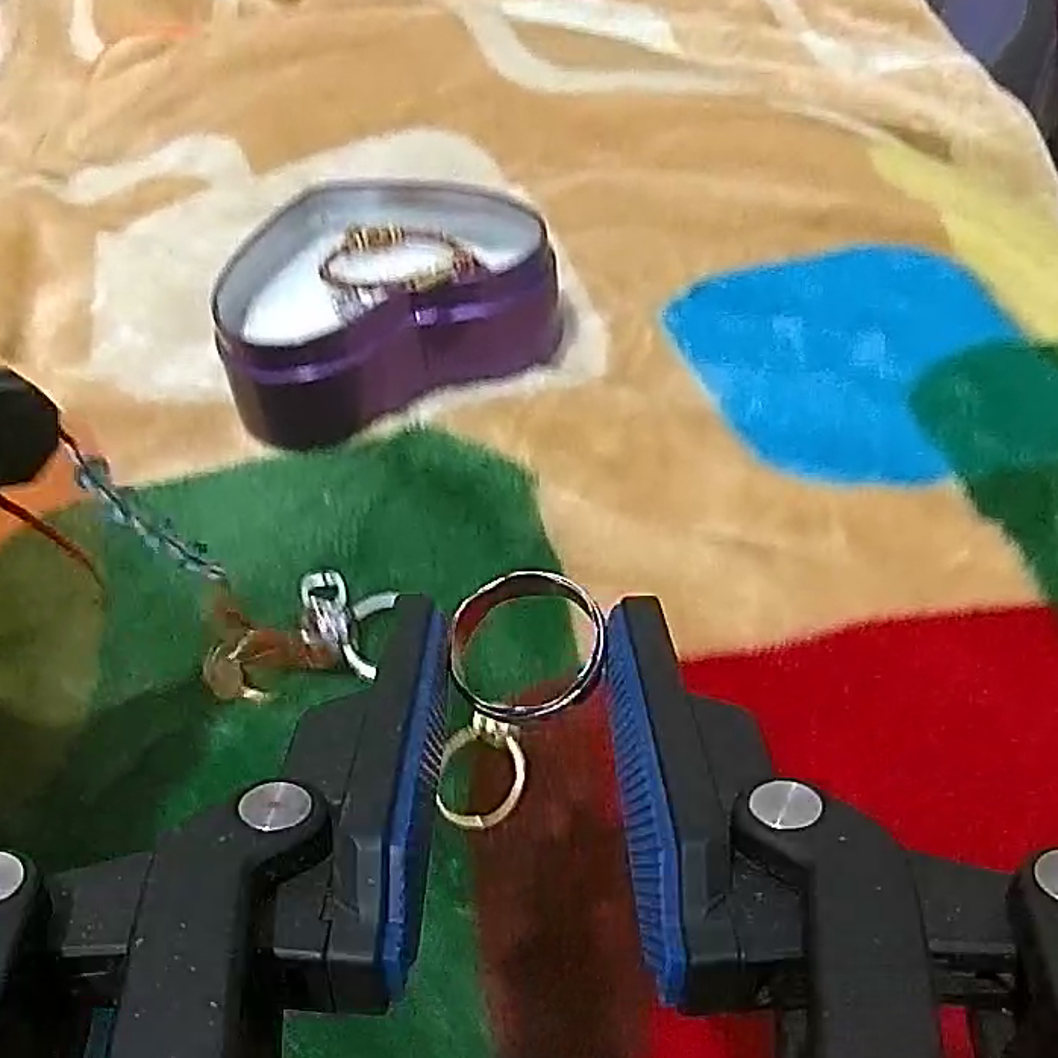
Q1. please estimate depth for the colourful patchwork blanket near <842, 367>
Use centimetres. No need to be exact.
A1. 25 cm

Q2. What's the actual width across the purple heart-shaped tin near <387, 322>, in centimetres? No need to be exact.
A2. 10 cm

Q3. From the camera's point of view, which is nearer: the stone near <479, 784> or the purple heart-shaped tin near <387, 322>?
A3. The stone

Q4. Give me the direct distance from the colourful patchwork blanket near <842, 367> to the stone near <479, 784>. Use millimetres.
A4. 149 mm

